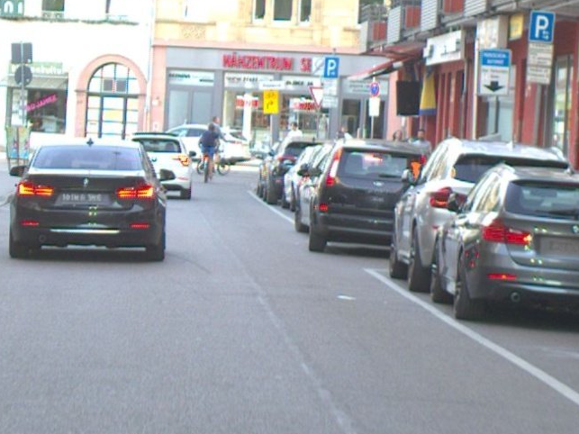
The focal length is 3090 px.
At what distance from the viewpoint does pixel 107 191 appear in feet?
113

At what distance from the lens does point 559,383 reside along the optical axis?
2022cm

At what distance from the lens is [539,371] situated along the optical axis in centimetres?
2101

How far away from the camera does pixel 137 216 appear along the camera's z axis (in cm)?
3447

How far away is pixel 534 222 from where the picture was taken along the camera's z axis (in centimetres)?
2719

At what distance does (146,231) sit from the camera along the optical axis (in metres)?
34.6

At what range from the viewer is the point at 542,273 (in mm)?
27152

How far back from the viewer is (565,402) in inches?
731

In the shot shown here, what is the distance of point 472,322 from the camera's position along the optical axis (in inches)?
1035
